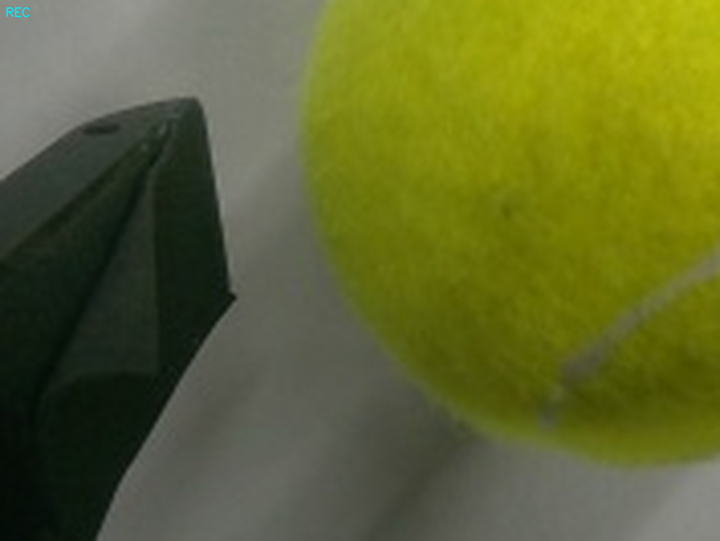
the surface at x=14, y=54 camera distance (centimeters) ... 11.7
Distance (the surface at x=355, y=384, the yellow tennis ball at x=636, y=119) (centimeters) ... 7.6
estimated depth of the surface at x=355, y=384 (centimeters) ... 12.8
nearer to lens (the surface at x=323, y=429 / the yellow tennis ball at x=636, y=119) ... yellow tennis ball at x=636, y=119
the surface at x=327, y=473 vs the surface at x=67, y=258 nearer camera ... surface at x=67, y=258
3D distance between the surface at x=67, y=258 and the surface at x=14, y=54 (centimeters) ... 5.3
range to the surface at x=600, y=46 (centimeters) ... 6.0
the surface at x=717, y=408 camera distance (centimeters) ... 6.9
